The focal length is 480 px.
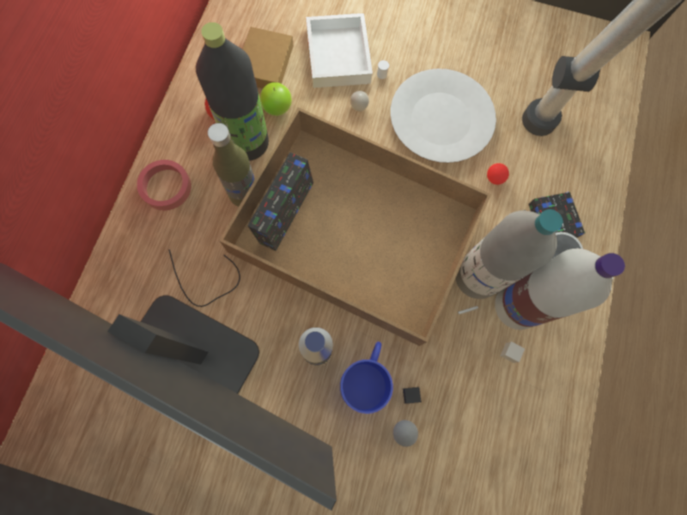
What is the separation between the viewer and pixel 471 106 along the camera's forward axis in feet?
3.300

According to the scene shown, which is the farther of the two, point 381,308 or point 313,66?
point 313,66

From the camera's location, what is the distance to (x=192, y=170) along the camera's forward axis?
3.128ft

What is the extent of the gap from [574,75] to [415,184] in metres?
0.335

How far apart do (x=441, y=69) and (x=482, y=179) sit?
25.6 cm

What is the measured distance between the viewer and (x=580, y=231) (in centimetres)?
91.4

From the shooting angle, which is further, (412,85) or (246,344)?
(412,85)

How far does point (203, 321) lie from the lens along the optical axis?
86.3cm

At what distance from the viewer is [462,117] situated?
1.002m

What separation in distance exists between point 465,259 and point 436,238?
9.1 cm

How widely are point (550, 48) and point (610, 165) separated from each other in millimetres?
298

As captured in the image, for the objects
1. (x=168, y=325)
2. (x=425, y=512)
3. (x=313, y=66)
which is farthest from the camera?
(x=313, y=66)

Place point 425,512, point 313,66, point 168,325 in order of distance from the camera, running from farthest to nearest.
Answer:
point 313,66 → point 168,325 → point 425,512

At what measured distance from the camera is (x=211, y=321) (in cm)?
86.4

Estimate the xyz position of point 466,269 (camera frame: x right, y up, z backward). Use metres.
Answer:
(0.216, -0.020, -0.836)

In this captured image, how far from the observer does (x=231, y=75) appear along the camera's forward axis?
72.6 cm

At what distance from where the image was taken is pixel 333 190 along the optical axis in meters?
0.948

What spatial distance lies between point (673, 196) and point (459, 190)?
1.166 m

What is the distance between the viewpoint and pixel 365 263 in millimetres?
910

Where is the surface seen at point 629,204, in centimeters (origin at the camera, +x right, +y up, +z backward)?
(97.3, 17.9, -162.3)

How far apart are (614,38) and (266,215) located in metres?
0.605

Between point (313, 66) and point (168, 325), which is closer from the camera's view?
point (168, 325)

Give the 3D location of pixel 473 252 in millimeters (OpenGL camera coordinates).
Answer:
(219, 8, -803)
